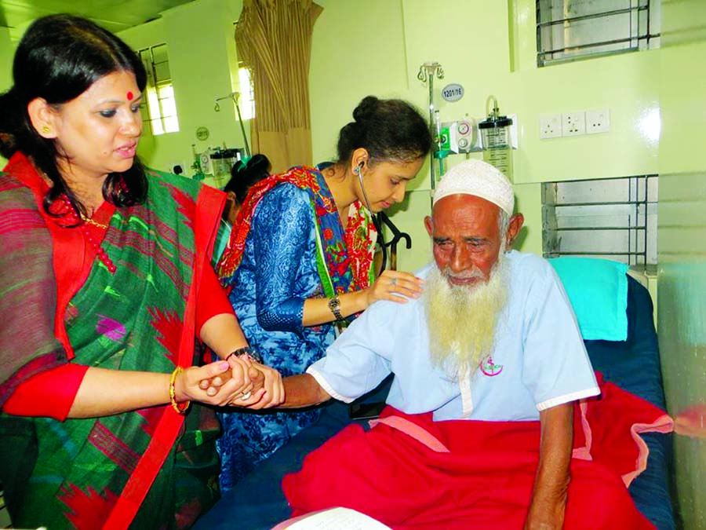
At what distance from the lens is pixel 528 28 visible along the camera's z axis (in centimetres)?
263

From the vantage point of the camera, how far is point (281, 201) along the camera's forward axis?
1.52 m

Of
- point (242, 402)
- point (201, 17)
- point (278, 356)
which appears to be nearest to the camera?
point (242, 402)

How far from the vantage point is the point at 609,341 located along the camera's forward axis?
7.14ft

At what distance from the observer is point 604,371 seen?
1.98 metres

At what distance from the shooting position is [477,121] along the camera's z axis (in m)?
2.79

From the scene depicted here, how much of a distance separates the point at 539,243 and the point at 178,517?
2284 mm

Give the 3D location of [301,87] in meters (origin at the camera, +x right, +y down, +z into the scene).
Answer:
(-0.34, -1.19, 3.30)

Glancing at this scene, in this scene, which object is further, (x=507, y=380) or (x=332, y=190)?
(x=332, y=190)

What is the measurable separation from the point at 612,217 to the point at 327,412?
189 centimetres

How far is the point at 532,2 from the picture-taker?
2598mm

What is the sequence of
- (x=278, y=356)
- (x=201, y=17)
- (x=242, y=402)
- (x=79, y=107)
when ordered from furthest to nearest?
(x=201, y=17)
(x=278, y=356)
(x=242, y=402)
(x=79, y=107)

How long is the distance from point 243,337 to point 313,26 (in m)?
2.61

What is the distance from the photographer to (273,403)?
1270 millimetres

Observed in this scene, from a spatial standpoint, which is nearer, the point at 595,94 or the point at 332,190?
the point at 332,190

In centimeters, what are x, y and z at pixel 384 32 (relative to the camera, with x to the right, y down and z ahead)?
(20, -143, 304)

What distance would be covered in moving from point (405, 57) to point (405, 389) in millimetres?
2265

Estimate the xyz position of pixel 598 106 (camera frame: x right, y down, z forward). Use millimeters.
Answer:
(1243, -801, 2496)

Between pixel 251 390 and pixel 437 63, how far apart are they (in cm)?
223

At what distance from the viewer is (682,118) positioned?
1175mm

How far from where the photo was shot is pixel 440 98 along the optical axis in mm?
2857

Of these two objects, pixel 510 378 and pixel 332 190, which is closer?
pixel 510 378

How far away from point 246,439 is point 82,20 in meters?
1.27
